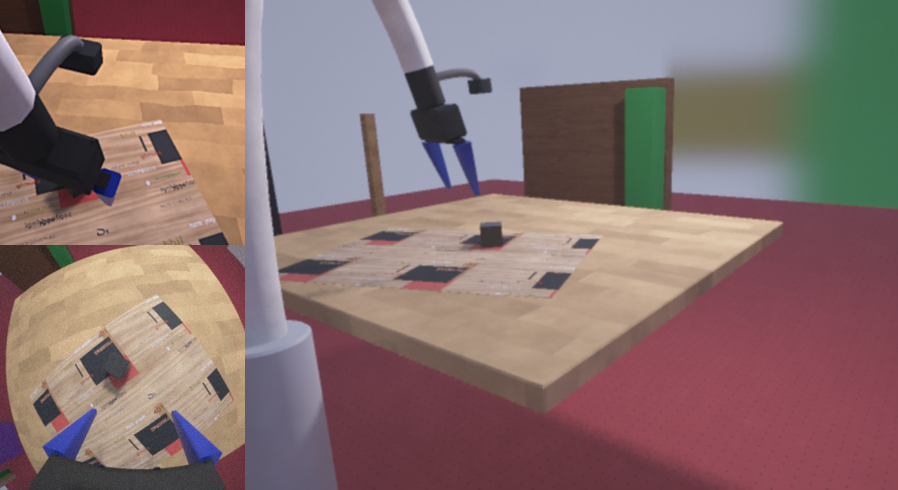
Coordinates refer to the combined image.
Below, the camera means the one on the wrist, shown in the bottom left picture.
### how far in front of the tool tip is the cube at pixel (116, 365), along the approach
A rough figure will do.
9 cm

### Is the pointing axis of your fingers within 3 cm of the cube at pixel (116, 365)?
no

